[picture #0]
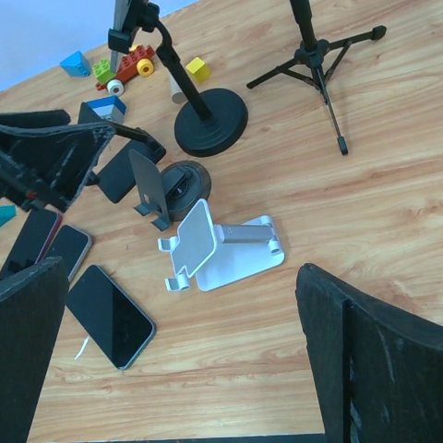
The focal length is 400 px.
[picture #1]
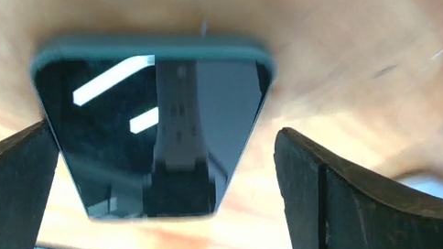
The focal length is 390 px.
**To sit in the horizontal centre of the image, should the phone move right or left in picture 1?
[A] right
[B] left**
[A] right

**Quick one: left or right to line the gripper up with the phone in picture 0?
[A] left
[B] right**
[A] left

